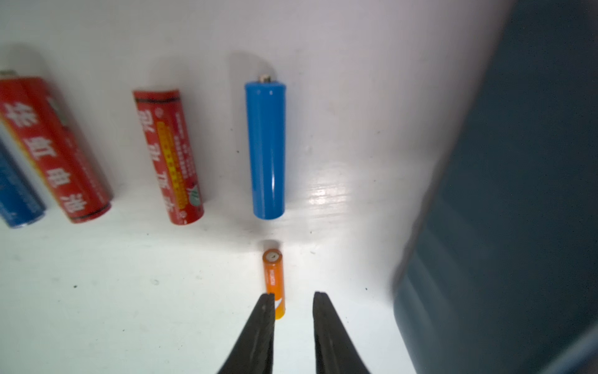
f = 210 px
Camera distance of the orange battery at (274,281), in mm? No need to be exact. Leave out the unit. 112
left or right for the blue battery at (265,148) left
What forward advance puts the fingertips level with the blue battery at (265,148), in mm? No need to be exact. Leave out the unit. 8
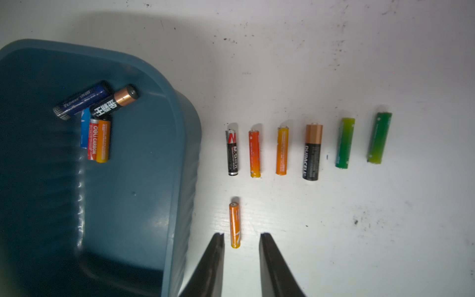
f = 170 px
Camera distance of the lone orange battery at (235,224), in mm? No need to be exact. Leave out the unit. 169
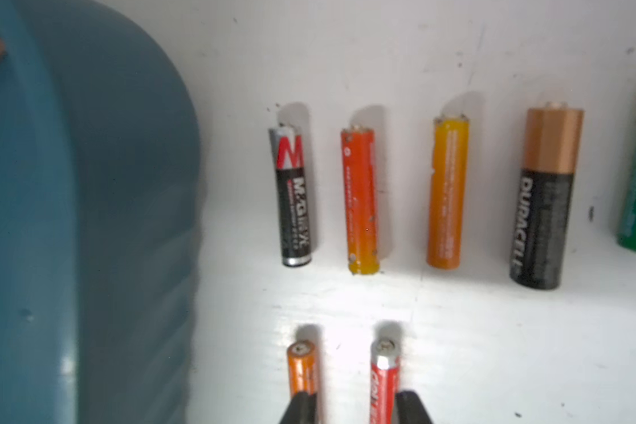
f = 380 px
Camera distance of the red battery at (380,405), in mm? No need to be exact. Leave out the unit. 128
